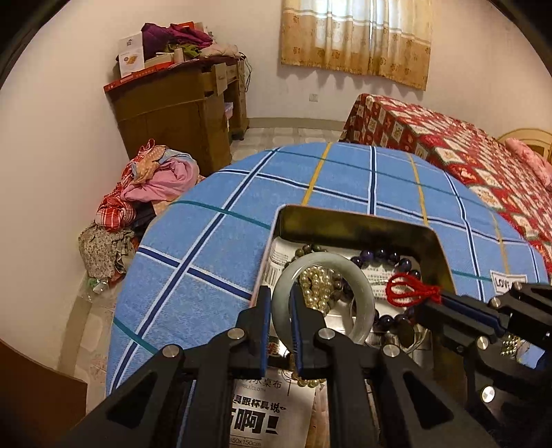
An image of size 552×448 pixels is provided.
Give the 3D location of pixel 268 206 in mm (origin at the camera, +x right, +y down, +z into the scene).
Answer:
(-11, -34, 232)

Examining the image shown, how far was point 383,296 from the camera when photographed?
6.30 inches

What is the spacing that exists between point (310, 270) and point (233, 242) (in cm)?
7.6

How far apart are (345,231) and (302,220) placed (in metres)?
0.040

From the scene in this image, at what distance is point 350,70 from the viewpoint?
1415mm

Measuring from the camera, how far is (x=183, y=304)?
0.151 meters

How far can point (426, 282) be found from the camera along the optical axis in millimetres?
159

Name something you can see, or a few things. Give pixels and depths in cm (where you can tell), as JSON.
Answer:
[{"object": "cloth-covered table", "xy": [207, 255], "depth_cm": 18.5}, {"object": "brown cabinet", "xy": [172, 113], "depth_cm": 83.9}, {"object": "purple bead bracelet", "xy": [383, 255]}, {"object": "open metal tin", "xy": [348, 220], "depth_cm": 17.5}, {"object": "pearl string", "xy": [315, 287]}, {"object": "red-patterned bed", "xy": [483, 162]}]

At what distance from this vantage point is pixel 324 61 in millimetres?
1383

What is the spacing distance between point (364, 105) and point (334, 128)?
3.498ft

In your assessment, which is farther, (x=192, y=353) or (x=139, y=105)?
(x=139, y=105)

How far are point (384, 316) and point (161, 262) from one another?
19.9 cm

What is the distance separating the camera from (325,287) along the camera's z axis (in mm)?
163

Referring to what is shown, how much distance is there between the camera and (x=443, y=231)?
0.211 m

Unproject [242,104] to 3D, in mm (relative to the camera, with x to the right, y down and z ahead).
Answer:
(-324, -1190, 1613)

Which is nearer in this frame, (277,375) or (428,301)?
(428,301)

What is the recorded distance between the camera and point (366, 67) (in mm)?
1358

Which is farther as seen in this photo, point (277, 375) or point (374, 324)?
point (374, 324)
